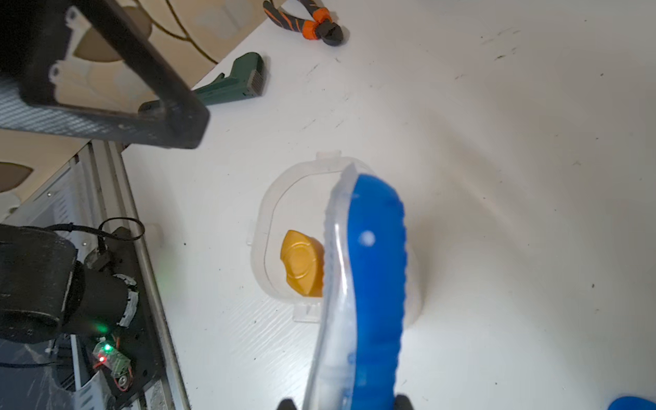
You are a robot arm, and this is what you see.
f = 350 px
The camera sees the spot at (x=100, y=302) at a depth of 14.1 in.
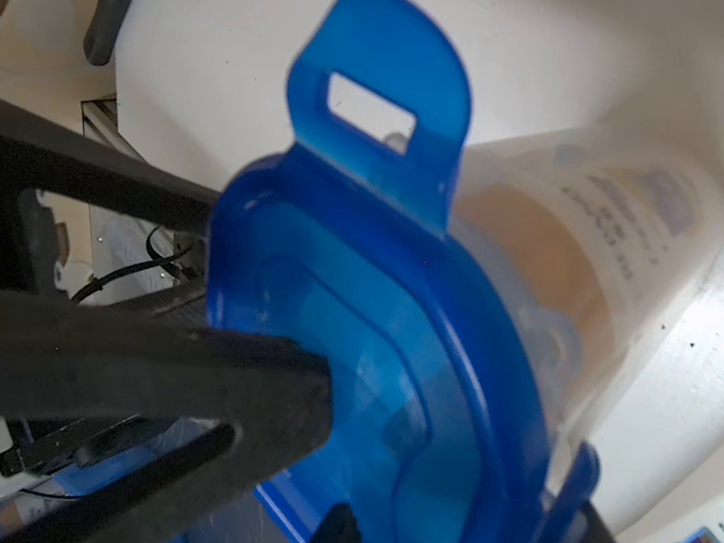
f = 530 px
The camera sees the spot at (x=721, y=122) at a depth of 6.0 in.
